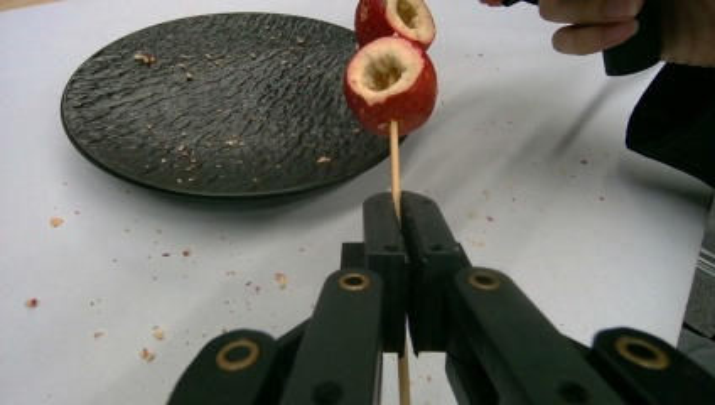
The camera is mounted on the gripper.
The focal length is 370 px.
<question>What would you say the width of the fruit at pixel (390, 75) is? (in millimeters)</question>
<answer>26 millimeters</answer>
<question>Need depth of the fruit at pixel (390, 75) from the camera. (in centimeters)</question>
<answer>10.1 centimeters</answer>
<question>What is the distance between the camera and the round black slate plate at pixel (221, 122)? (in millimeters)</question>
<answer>220 millimeters</answer>
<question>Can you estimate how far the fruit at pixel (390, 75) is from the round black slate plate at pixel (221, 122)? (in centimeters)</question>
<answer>15.0 centimeters</answer>
